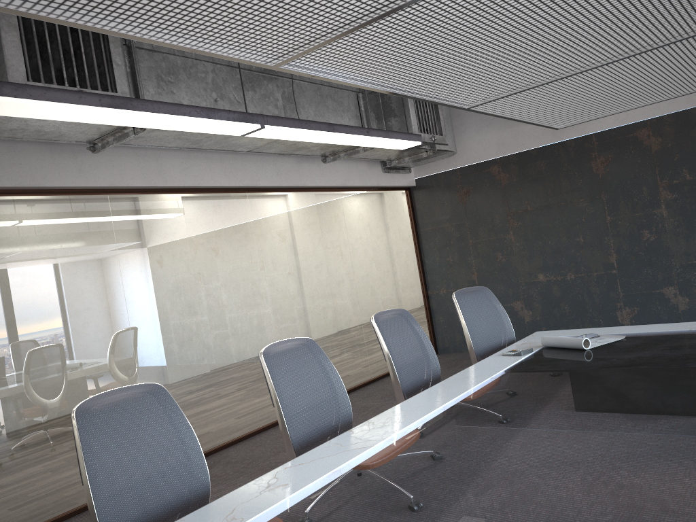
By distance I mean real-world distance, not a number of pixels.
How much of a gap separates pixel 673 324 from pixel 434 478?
273cm

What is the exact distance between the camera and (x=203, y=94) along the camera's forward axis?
4559 mm

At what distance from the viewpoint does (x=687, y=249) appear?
6.62 meters

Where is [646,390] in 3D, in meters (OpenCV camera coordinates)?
(1.29, 0.56, 2.61)

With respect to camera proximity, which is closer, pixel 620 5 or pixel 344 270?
pixel 620 5

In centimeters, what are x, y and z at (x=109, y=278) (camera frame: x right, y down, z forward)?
(-194, 14, 492)

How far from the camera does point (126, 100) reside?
311cm

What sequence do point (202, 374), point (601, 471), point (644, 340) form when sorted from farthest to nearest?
point (202, 374)
point (644, 340)
point (601, 471)

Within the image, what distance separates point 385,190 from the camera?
27.0 feet

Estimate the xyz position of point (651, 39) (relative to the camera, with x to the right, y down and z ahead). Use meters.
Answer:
(1.44, -1.05, 2.86)

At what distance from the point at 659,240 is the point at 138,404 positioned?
6.23 m

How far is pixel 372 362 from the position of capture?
7505mm

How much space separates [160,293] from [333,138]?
2085mm

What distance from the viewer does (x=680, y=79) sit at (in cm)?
387

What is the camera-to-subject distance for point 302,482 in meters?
2.18

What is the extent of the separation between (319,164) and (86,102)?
13.8 feet

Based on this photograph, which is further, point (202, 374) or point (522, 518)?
point (202, 374)

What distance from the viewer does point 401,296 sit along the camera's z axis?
8.20 metres

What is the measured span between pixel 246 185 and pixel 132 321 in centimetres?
182

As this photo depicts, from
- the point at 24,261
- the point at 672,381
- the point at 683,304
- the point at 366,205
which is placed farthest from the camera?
the point at 366,205

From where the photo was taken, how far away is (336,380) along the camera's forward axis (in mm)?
3169

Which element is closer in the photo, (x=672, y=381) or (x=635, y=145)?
(x=672, y=381)

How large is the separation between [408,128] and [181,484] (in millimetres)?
4712
